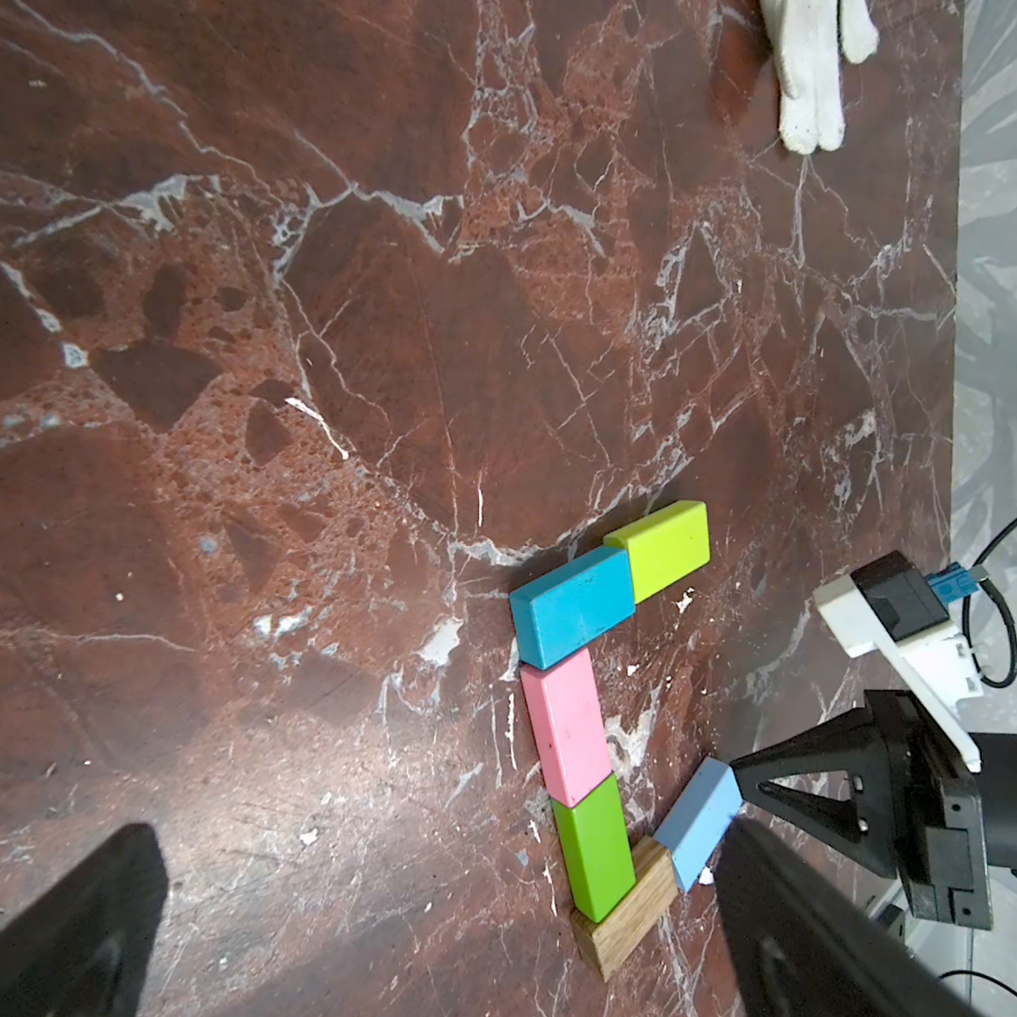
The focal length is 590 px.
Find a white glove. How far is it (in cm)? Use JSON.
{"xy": [813, 135], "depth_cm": 34.4}
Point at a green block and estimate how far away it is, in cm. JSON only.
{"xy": [592, 822], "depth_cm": 26.4}
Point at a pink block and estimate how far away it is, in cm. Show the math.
Location: (563, 702)
Edges: (554, 665), (584, 797)
Span in pixels = √((584 − 554)² + (797 − 665)²) = 135 px
True span ≈ 6.1 cm
Depth = focal length × true span ÷ span in pixels = 590 × 6.1 ÷ 135 = 26.7 cm
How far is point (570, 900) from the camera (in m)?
0.283
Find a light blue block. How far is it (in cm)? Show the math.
Location: (575, 604)
Edges: (555, 570), (591, 639)
Span in pixels = √((591 − 555)² + (639 − 570)²) = 78 px
True span ≈ 3.4 cm
Depth = focal length × true span ÷ span in pixels = 590 × 3.4 ÷ 78 = 25.7 cm
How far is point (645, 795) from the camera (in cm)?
31.0
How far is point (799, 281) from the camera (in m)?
0.361
